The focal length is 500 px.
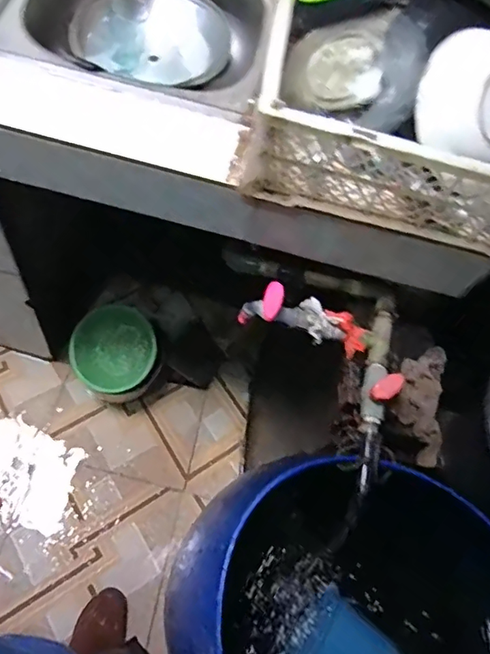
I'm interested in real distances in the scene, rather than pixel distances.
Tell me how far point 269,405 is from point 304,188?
854 mm

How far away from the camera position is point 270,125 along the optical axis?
0.54m

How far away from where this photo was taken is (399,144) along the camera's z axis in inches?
21.88

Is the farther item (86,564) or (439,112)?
(86,564)

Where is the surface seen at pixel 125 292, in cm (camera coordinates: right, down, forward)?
(-36.8, -10.3, 150.5)

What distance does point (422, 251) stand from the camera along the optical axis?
695 millimetres

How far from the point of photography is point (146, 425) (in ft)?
4.58

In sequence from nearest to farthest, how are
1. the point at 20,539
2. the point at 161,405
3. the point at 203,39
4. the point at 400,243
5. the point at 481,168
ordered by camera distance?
the point at 481,168 → the point at 400,243 → the point at 203,39 → the point at 20,539 → the point at 161,405

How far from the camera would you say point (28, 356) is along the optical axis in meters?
1.41

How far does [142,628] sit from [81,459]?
0.44 metres

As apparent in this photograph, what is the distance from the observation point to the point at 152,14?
0.81 m

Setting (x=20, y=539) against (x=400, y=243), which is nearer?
(x=400, y=243)

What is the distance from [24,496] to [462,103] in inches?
49.61

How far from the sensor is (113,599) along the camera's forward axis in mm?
1181

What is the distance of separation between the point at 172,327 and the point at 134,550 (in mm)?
659

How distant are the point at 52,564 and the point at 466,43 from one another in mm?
1318

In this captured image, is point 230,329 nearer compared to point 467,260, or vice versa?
point 467,260

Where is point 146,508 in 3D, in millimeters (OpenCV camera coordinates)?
(-266, 484, 1315)

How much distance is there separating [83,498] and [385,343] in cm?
92.6

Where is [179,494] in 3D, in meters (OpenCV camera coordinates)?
(-0.181, 0.456, 1.347)

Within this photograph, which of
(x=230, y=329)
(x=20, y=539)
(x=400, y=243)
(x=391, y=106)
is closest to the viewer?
(x=391, y=106)

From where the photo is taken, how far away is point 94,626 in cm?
113.2

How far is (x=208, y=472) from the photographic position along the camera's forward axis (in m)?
1.39
